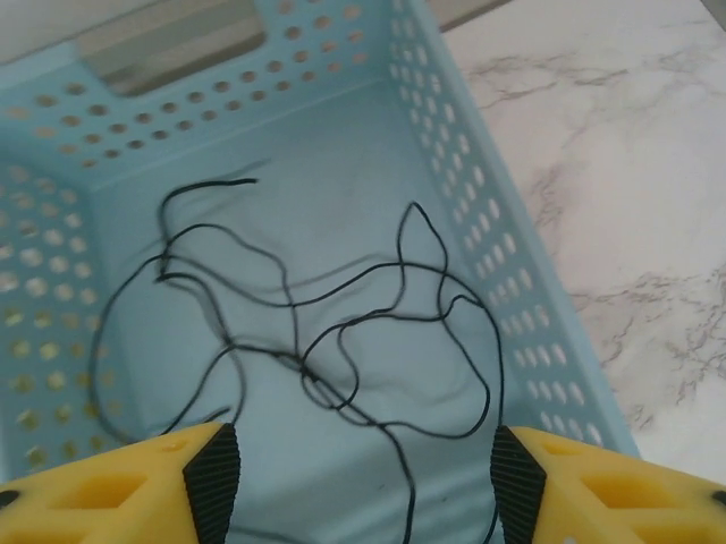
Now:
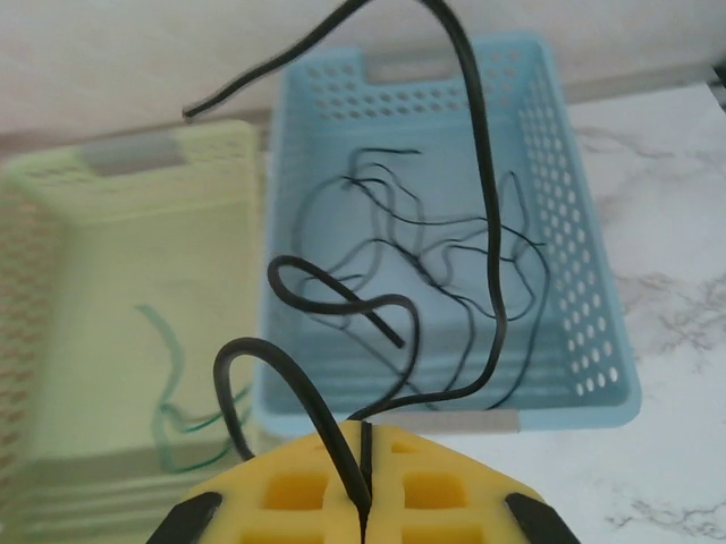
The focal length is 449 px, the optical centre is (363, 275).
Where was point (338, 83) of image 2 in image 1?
[75, 112]
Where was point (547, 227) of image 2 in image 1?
[479, 264]
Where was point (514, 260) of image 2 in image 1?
[442, 317]
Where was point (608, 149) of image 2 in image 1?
[534, 87]
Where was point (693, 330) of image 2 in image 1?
[715, 351]
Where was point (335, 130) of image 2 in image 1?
[121, 173]
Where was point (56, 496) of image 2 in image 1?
out of view
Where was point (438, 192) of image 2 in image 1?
[304, 234]
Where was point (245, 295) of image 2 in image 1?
hidden
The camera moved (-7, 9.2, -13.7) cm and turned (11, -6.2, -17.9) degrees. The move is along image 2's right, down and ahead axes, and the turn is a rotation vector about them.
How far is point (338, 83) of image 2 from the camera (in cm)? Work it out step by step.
In image 1: (75, 112)
Lens distortion: small
Without the rotation = (75, 112) rotated by (-11, 6.2, 17.9) degrees = (197, 146)
Shift in x = 197 - 338 = -141 px
Pixels from centre = 197 - 363 = -166 px
Depth = (focal length * move right - pixels from centre * move ahead) / shift = (449 * (-7) - (-166) * (-13.7)) / (-141) = (-3143 - 2274.2) / (-141) = -5417.2 / (-141) = 38.4 cm
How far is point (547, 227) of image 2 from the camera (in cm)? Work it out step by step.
In image 1: (479, 264)
Lens distortion: small
Without the rotation = (479, 264) rotated by (-11, 6.2, 17.9) degrees = (519, 397)
Shift in y = 397 - 227 = 170 px
Pixels from centre = 397 - 275 = 122 px
Depth = (focal length * move down - pixels from centre * move ahead) / shift = (449 * 9.2 - 122 * (-13.7)) / 170 = (4130.8 - (-1671.4)) / 170 = 5802.2 / 170 = 34.1 cm
